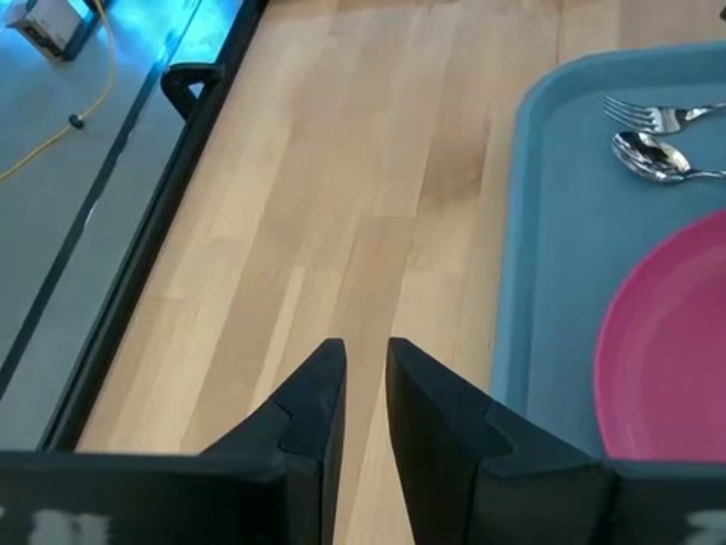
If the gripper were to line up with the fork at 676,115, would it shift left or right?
The fork at 676,115? right.
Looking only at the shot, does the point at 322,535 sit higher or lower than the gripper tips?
In the shot, the point at 322,535 appears lower than the gripper tips.
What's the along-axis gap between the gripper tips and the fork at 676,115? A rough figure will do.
Looks like 0.29 m.
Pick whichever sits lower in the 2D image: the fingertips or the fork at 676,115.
The fingertips are lower in the 2D image.
